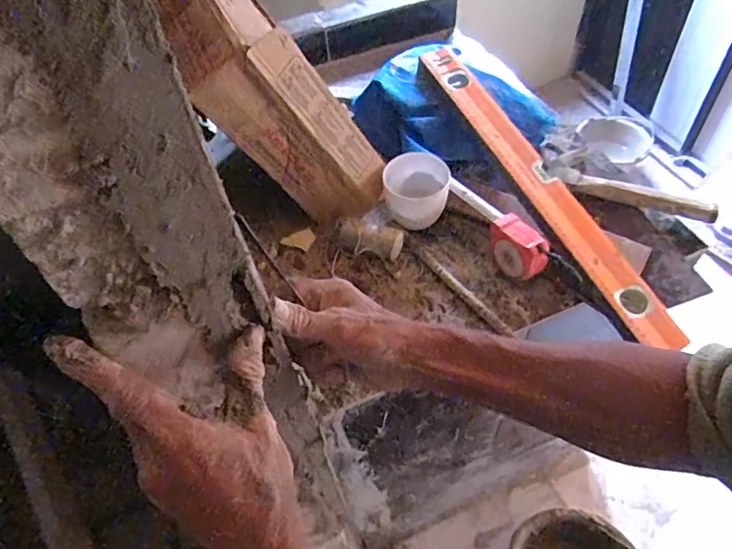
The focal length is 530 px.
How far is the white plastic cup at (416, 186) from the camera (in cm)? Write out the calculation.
Endpoints: (416, 151), (416, 231)
Real span ≈ 11.8 cm
Span in the image = 231 - 151 = 80 px
Distance from the camera = focal length · real span / span in the image = 530 · 11.8 / 80 = 78.2 cm
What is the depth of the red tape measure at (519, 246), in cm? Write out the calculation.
Endpoints: (514, 214), (514, 279)
Real span ≈ 8.7 cm
Span in the image = 279 - 214 = 65 px
Distance from the camera = focal length · real span / span in the image = 530 · 8.7 / 65 = 70.9 cm
